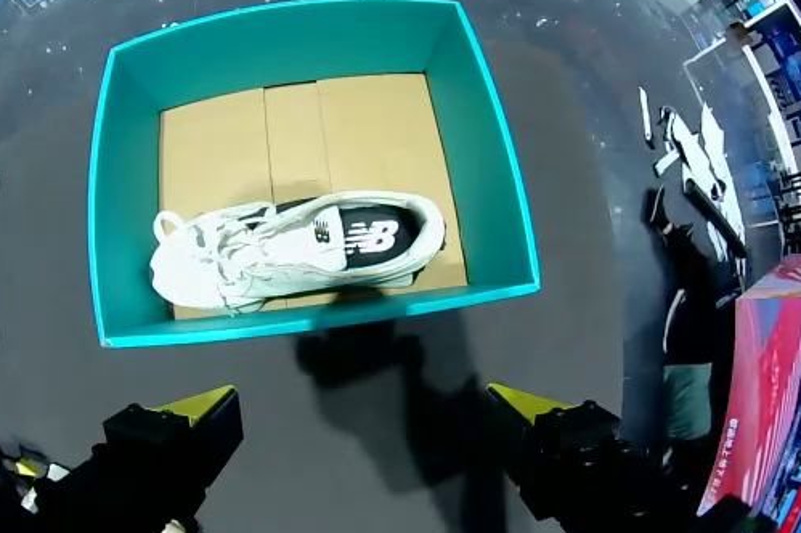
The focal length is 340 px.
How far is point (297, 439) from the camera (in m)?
0.360
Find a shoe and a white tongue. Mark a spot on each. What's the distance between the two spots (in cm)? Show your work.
Shoe: at (238, 257), depth ≈ 27.7 cm
White tongue: at (313, 244), depth ≈ 27.1 cm
Difference across the image ≈ 6.7 cm
Depth difference = 27.7 − 27.1 = 0.6 cm
Straight-line distance = √(difference across the image² + depth difference²) = √(6.7² + 0.6²) = 6.7 cm
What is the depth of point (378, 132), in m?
0.387
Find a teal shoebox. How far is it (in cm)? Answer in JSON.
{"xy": [281, 44], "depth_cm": 30.1}
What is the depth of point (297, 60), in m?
0.334
